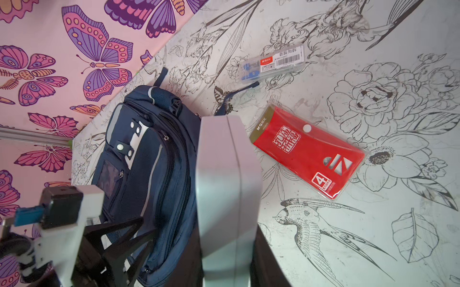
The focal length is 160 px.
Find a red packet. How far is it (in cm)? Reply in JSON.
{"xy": [318, 157], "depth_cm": 25.2}
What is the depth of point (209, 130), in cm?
8.6
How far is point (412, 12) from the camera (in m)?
0.233
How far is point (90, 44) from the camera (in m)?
0.487
